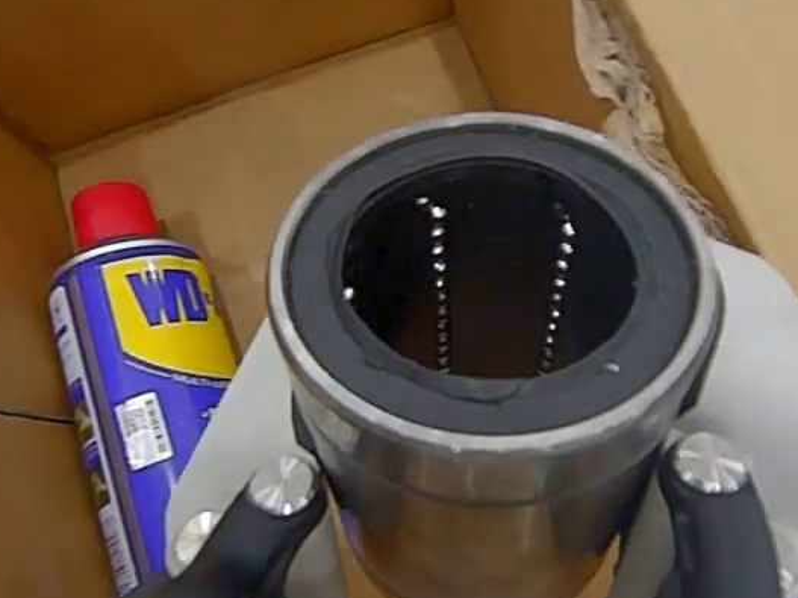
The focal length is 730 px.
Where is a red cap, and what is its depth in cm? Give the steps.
Location: (112, 211)
Edges: (73, 219), (151, 205)
Size in pixels = √((151 − 73)² + (219 − 205)²) = 79 px
Physical size ≈ 3.2 cm
Distance from the camera = focal length × physical size ÷ size in pixels = 730 × 3.2 ÷ 79 = 29.6 cm
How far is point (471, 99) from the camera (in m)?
0.36
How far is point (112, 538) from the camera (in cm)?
26.3
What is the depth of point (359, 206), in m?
0.10
